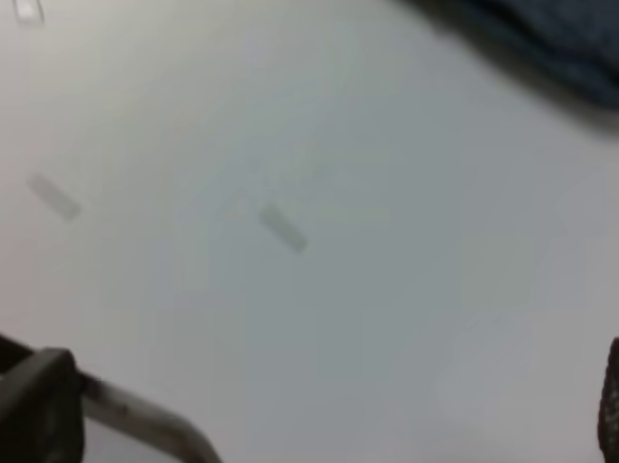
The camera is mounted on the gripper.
- How far do you reckon the surface at (473, 35) is from the surface at (55, 85)? Give it in centimetres. Number only.
= 22.6
- Work out how far the surface at (416, 457) is from the camera's viewpoint. Give it in centimetres. Number only.
= 38.4
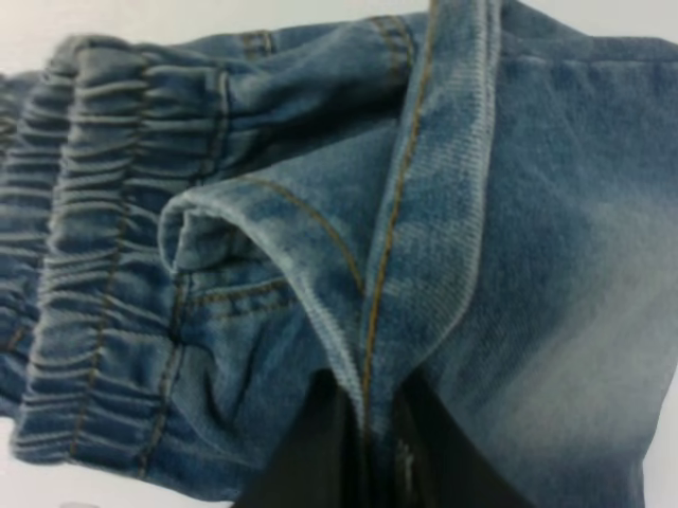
- How far do you reckon the surface at (280, 18) is from the surface at (341, 17)? Give it in centimetres. Number only.
= 2.2
- Work out how far the surface at (341, 17) is from the camera's viewpoint. Give it in centimetres. Number only.
= 22.8
